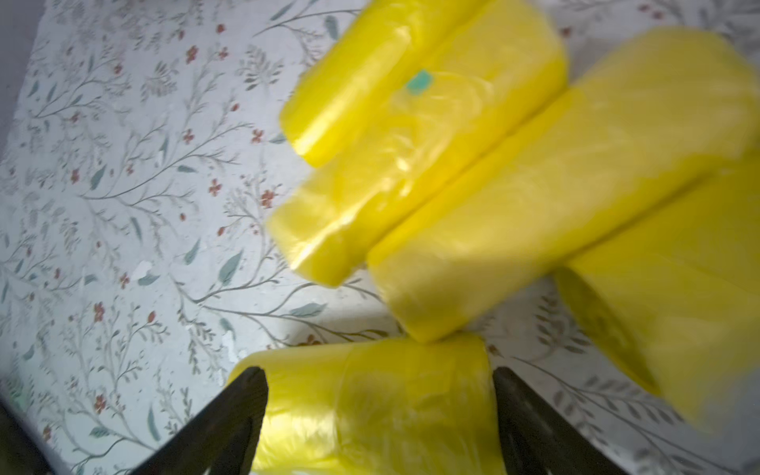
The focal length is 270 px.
What is the projected distance from the fingertips to the outermost yellow roll at [658, 116] along the approach direction? Answer: 27 mm.
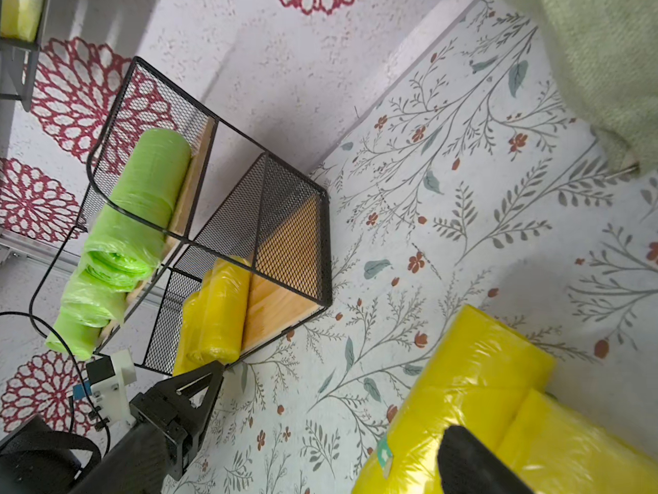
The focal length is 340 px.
What is the projected distance from the fingertips to the green roll at [92, 301] along the approach direction? Answer: 217 mm.
